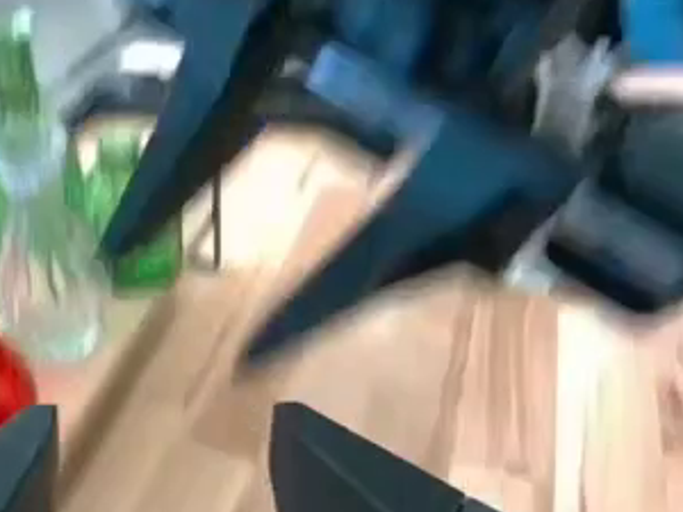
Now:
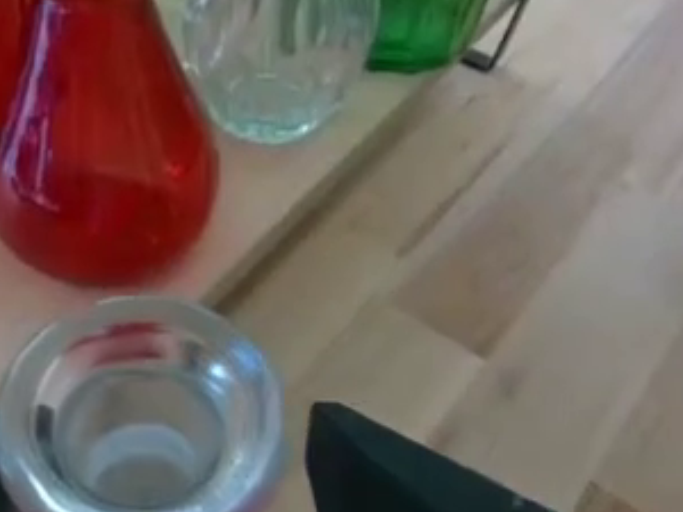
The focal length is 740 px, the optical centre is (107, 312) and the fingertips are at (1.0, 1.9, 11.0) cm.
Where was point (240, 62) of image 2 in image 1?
[32, 318]
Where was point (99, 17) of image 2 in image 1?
out of view
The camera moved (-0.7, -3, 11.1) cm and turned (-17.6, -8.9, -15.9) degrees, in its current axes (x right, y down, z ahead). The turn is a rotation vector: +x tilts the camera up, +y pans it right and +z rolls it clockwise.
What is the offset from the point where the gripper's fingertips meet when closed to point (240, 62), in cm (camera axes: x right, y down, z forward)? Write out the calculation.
Same point in image 1: (32, 318)
Lens distortion: small
Corrected for the turn = (32, 318) rotated by (17.6, 8.9, 15.9) degrees = (180, 81)
Disparity in x = 180 − 240 = -60 px
Pixels from centre = 180 − 107 = 73 px
Depth = (focal length × move right − pixels from centre × move ahead) / disparity = (740 × (-0.7) − 73 × 11.1) / (-60) = (-518 − 810.3) / (-60) = -1328.3 / (-60) = 22.1 cm
Right of the camera = (x − centre x) × depth / focal length = (240 − 107) × 22.1 / 740 = 4.0 cm
Down from the camera = (y − centre y) × depth / focal length = (62 − 312) × 22.1 / 740 = -7.5 cm
From the fingertips = (right, down, depth) − fingertips = (4.0, -7.5, 22.1) − (1.0, 1.9, 11.0) = (3.0, -9.4, 11.1) cm
Would closing now pinch that exact spot? no
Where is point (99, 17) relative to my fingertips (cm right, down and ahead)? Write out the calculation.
Same point in image 1: out of view, so can't triangulate
Depth ≈ 16.0 cm
Right of the camera = (x − centre x) × depth / focal length = (99 − 107) × 16.0 / 740 = -0.2 cm
Down from the camera = (y − centre y) × depth / focal length = (17 − 312) × 16.0 / 740 = -6.4 cm
From the fingertips = (right, down, depth) − fingertips = (-0.2, -6.4, 16.0) − (1.0, 1.9, 11.0) = (-1.2, -8.3, 5.0) cm
Would closing now pinch that exact spot? no
